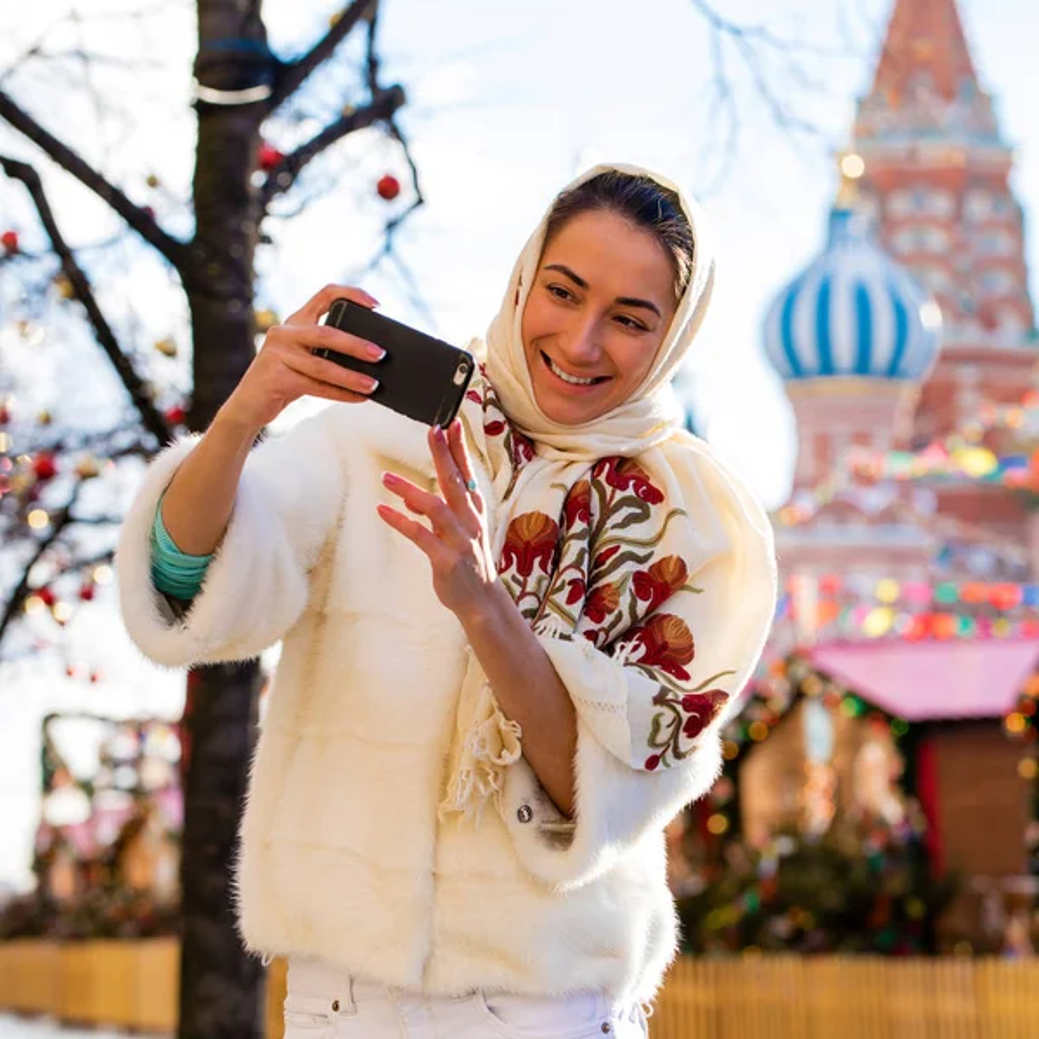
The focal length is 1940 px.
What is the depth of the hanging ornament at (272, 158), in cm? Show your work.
Edges: (257, 148), (281, 164)
Real size ≈ 7.9 cm
Apparent size = sqrt((281 - 257)^2 + (164 - 148)^2) = 29 px
Distance = focal length * real size / apparent size = 1940 * 7.9 / 29 = 528.5 cm
